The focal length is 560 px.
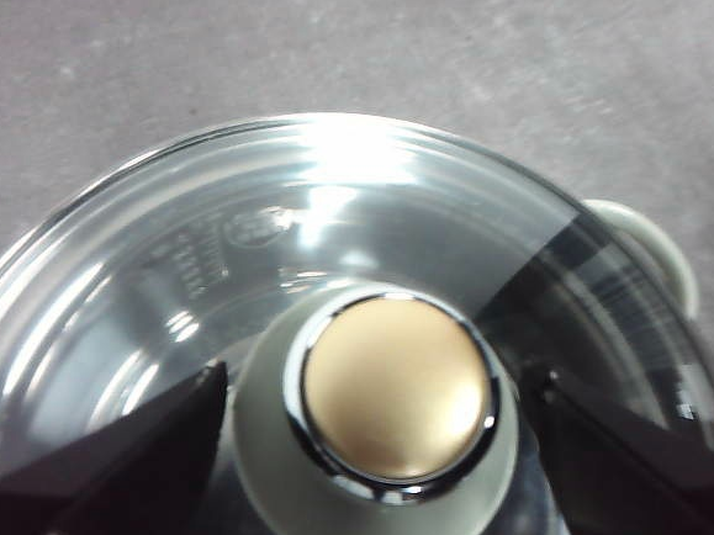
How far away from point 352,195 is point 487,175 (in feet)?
0.177

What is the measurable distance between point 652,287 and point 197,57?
346mm

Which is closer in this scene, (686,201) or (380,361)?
(380,361)

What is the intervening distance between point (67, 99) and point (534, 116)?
33.1 cm

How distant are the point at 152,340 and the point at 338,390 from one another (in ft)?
0.447

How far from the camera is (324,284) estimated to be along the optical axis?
249mm

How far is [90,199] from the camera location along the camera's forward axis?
0.191m

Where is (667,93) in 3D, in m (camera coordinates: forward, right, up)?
(0.450, 0.253, 0.143)

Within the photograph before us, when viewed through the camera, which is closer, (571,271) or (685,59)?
(571,271)

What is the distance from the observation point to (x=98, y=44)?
408 millimetres

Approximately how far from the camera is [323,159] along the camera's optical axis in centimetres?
21.8

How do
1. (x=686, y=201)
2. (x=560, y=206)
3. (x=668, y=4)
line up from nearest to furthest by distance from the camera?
1. (x=560, y=206)
2. (x=686, y=201)
3. (x=668, y=4)

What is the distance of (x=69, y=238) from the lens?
18.6cm

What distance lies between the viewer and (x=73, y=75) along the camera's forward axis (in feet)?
1.291

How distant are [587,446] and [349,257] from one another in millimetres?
153

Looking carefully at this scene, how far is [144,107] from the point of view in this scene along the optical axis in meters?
0.386

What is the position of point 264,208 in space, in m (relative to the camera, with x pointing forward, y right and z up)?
(0.223, -0.037, 0.023)

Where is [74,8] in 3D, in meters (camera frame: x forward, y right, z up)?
(0.423, -0.209, 0.193)

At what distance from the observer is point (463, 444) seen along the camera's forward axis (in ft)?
0.366

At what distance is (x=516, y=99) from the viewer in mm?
428

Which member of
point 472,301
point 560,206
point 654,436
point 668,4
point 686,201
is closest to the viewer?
point 654,436

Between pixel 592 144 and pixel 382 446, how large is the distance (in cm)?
37.2

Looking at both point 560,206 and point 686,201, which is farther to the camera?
point 686,201
